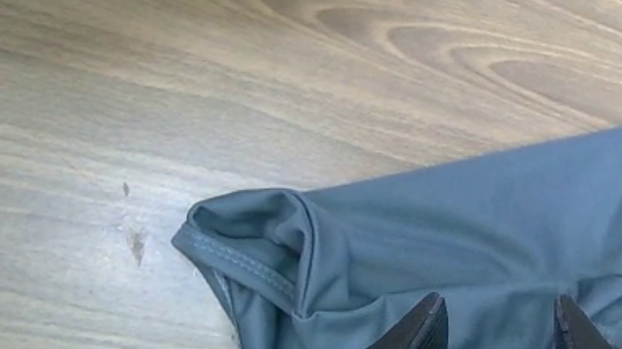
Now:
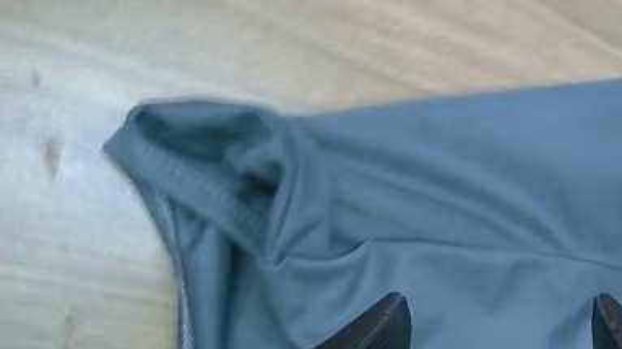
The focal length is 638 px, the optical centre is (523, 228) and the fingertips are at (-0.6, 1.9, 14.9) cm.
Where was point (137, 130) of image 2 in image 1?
[196, 225]
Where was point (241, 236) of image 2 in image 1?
[280, 299]
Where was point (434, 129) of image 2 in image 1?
[430, 188]
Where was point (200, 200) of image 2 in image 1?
[247, 274]
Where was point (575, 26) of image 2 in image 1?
[559, 104]
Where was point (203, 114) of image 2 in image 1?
[244, 201]
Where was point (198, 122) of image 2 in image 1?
[241, 209]
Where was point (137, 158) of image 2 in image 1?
[197, 247]
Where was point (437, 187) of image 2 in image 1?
[439, 242]
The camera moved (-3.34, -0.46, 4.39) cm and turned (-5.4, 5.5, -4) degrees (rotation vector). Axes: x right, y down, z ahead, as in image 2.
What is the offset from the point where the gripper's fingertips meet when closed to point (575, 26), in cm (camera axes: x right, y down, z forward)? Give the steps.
In image 1: (559, 104)
Lens distortion: small
With the camera's turn undone = (559, 104) rotated by (5.4, -5.5, 4) degrees = (509, 41)
Shift in x = 509 − 575 = -66 px
Pixels from centre = 509 − 523 = -14 px
Depth = (focal length × move right − pixels from centre × move ahead) / shift = (638 × (-3.34) − (-14) × 4.39) / (-66) = (-2130.92 − (-61.46)) / (-66) = -2069.46 / (-66) = 31.4 cm
Right of the camera = (x − centre x) × depth / focal length = (575 − 523) × 31.4 / 638 = 2.6 cm
Down from the camera = (y − centre y) × depth / focal length = (26 − 228) × 31.4 / 638 = -9.9 cm
From the fingertips = (right, down, depth) − fingertips = (2.6, -9.9, 31.4) − (-0.6, 1.9, 14.9) = (3.2, -11.8, 16.5) cm
Would the fingertips close on that exact spot? no
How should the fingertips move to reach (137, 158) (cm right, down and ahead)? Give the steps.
In image 1: (197, 247)
Lens distortion: too large to triangulate
Depth ≈ 20.3 cm
Right of the camera ≈ -12.5 cm
Down from the camera ≈ -2.3 cm
From the fingertips = (right, down, depth) − fingertips = (-12.5, -2.3, 20.3) − (-0.6, 1.9, 14.9) = (-11.9, -4.2, 5.4) cm
Would the fingertips close on that exact spot? no
